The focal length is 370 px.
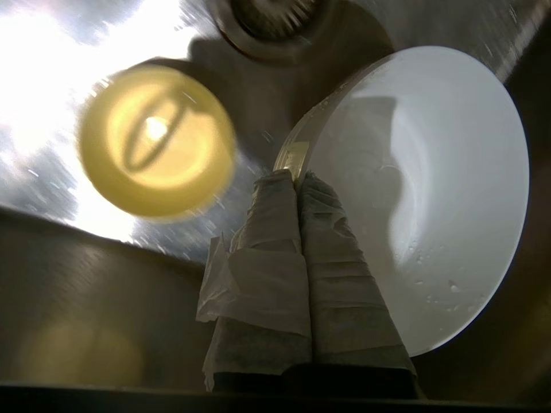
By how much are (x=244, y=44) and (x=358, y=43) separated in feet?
0.34

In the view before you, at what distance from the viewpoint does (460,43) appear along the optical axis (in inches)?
14.32

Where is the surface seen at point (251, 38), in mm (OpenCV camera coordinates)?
(-21, -142, 311)

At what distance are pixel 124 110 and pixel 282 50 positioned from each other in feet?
0.46

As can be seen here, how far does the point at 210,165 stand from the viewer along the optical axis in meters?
0.31

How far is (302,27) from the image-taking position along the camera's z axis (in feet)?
1.04

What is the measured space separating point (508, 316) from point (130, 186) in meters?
0.33

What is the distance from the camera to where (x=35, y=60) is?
0.28 m

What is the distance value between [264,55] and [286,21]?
0.03 metres

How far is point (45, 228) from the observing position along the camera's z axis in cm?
30.4

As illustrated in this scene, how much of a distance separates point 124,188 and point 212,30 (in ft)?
0.49

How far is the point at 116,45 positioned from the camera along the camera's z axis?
0.947 ft

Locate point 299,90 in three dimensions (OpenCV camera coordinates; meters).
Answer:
(0.021, -0.104, 0.335)

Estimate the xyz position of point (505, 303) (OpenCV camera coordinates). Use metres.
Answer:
(0.194, 0.082, 0.320)

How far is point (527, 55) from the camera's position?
37.1cm

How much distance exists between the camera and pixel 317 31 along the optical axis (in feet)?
1.05

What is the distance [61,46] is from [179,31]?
0.302 feet

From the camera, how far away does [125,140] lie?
0.29 metres
